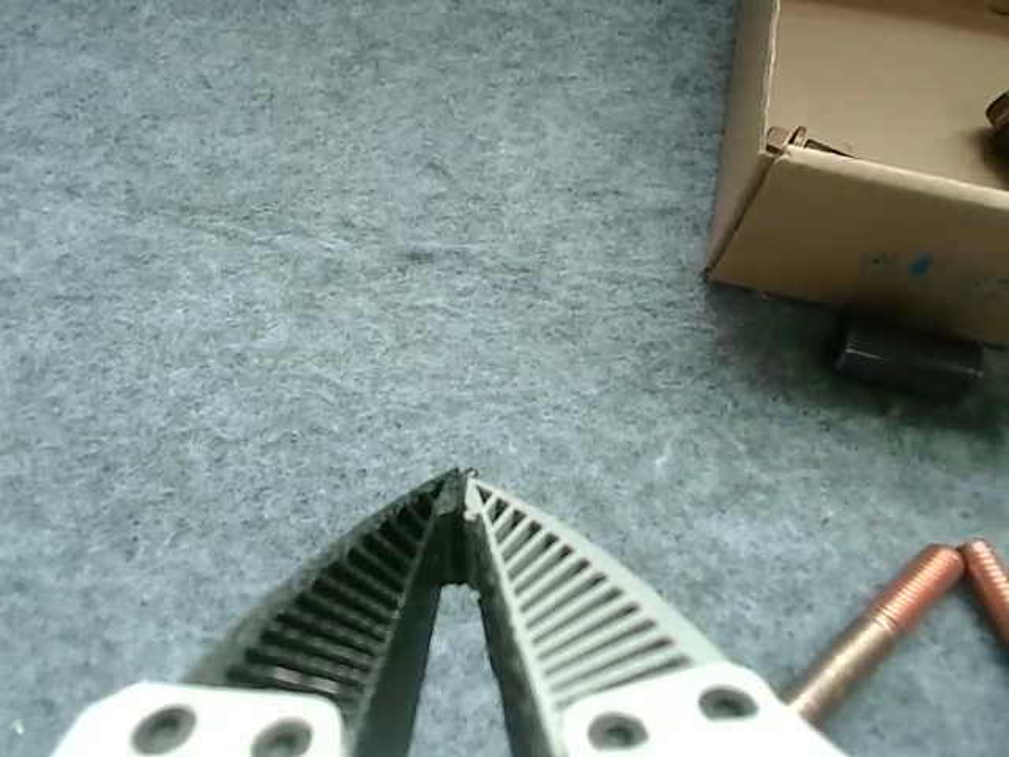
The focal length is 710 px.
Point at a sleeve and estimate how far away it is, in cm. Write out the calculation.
Pixel: (907, 355)
Opposite edges: (898, 390), (914, 331)
Size in the image = √((914 − 898)² + (390 − 331)²) = 61 px
Real size ≈ 1.6 cm
Depth = focal length × real size ÷ size in the image = 710 × 1.6 ÷ 61 = 18.6 cm
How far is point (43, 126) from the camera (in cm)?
22.8
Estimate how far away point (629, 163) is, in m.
0.227
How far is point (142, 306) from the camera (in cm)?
20.0
